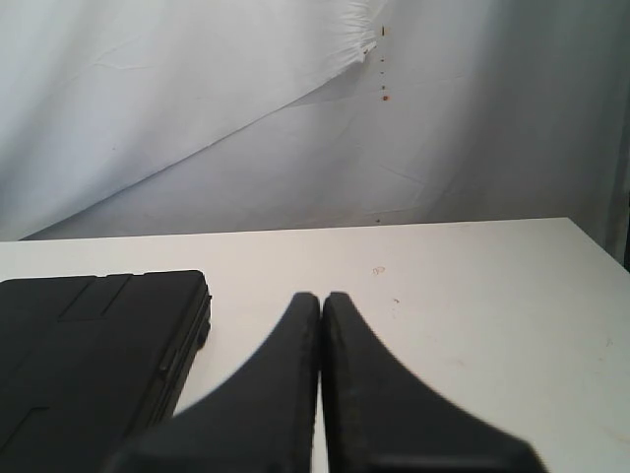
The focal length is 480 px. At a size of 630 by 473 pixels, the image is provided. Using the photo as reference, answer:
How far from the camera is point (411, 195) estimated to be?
969mm

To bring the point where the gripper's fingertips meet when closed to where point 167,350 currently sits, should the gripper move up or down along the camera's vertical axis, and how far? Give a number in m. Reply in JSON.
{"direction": "down", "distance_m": 0.071}

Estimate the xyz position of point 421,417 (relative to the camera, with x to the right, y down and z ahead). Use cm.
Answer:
(1.4, 2.6, 6.4)

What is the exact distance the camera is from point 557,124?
90.2 centimetres

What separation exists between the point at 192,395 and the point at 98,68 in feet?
2.096

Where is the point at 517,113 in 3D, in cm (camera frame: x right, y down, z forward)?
(37.3, -18.9, 90.0)

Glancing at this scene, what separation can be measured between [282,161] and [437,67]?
0.329 m

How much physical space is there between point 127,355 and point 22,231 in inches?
28.28

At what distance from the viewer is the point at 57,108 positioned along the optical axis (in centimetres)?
85.1

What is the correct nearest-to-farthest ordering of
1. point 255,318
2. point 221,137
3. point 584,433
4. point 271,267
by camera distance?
point 584,433, point 255,318, point 271,267, point 221,137

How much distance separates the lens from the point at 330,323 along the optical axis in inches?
3.87

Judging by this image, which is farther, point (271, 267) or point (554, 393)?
point (271, 267)

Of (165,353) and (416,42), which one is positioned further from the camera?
(416,42)

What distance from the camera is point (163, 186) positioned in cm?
93.1

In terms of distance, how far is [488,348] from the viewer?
443 millimetres

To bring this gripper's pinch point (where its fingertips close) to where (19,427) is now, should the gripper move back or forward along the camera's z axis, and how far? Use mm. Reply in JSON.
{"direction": "forward", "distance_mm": 192}

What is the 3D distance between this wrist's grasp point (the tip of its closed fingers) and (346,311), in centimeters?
2.1

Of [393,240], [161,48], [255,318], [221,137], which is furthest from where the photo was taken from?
[221,137]

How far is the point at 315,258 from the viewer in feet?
2.013

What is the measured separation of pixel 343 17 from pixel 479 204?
1.463 ft

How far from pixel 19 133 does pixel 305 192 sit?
521 millimetres

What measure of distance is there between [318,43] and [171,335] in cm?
61.1

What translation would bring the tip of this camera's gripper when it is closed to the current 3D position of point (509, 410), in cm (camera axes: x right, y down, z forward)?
(14.9, 11.6, 25.8)

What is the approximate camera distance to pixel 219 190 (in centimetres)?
94.3

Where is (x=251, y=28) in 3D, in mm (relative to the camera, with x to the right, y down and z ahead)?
(-107, -319, 828)

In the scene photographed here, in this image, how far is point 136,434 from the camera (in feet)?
1.032

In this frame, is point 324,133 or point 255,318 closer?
point 255,318
